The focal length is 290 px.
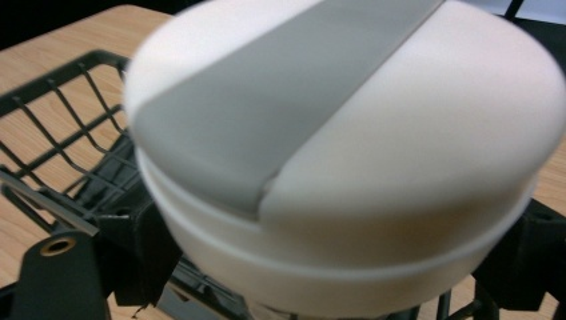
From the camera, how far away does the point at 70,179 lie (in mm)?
246

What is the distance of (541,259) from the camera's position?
6.2 cm

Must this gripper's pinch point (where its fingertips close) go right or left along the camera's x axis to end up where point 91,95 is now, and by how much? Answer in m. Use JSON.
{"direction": "left", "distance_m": 0.228}

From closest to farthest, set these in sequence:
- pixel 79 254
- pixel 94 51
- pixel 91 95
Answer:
1. pixel 79 254
2. pixel 94 51
3. pixel 91 95

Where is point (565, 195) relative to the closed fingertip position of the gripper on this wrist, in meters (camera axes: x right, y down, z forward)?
(0.212, 0.021, 0.114)

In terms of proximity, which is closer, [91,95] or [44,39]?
[91,95]

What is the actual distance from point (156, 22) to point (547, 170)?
0.545 meters

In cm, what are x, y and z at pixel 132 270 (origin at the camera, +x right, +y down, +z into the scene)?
(-3.4, 2.5, 6.5)

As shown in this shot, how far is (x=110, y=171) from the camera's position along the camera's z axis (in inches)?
8.06

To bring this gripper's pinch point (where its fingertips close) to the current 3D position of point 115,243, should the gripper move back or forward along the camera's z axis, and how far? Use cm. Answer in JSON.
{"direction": "back", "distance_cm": 4.9}

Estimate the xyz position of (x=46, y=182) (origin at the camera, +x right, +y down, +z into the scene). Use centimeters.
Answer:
(-20.0, 1.9, 24.3)

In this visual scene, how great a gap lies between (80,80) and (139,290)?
0.379 meters

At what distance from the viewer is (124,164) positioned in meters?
0.203

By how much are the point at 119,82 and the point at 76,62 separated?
0.618 ft

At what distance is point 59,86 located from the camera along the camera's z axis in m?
0.172

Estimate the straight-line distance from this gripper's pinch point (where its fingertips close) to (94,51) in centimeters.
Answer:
16.8

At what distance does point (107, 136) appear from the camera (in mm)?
282

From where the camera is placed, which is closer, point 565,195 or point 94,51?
point 94,51

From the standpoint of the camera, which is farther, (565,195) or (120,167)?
(565,195)

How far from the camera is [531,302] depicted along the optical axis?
0.065 m

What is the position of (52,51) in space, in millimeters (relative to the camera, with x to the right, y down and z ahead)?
(-329, -156, 413)

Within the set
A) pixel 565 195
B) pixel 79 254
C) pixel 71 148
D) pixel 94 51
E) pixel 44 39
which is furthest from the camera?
pixel 44 39

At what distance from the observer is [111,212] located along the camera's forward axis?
6.3 cm

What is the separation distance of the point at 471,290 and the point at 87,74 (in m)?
0.277

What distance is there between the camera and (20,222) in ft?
0.715

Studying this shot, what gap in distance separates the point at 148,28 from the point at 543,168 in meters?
0.533
